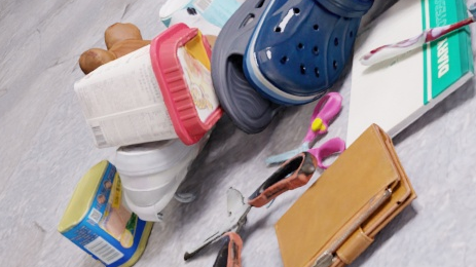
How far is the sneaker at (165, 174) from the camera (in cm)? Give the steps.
Edge pixels: (115, 151), (201, 151)
Physical span across the view: about 9.9 cm
Apparent span = 201 - 115 = 86 px
Focal length: about 940 px
Depth = focal length * physical span / apparent span = 940 * 9.9 / 86 = 108.2 cm
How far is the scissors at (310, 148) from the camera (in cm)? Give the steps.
Edge pixels: (338, 92), (256, 206)
Physical span across the view: about 13.8 cm
Apparent span = sqrt((338 - 256)^2 + (206 - 92)^2) = 140 px
Depth = focal length * physical span / apparent span = 940 * 13.8 / 140 = 92.7 cm
